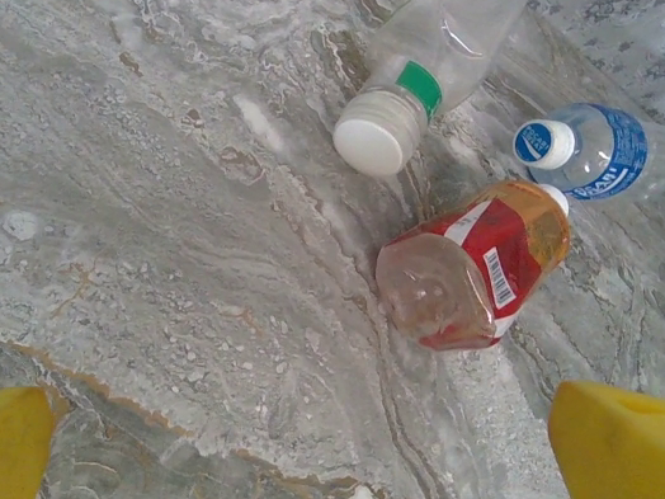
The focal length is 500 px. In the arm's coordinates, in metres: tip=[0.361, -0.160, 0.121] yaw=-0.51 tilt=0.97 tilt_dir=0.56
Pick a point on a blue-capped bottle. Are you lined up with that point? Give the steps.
Blue-capped bottle: at (593, 151)
Where the gripper would land if lowered straight down: (129, 412)
Offset right in the picture ≈ 0.258 m
Offset up in the picture ≈ 0.153 m
Picture right, in the arm's axes = (cos(yaw), sin(yaw)) = (cos(-0.51), sin(-0.51)) = (0.873, -0.488)
Picture up, in the arm's axes = (-sin(yaw), cos(yaw)) = (0.488, 0.873)
Move = offset right · picture right + offset up · picture up = 0.258 · (0.873, -0.488) + 0.153 · (0.488, 0.873) = (0.300, 0.008) m
Goal = tip + move = (0.361, -0.160) + (0.300, 0.008) = (0.661, -0.152) m
Distance to move = √(0.300² + 0.008²) = 0.300 m
Lined up (within 0.02 m)? 0.300 ≥ 0.02, so no
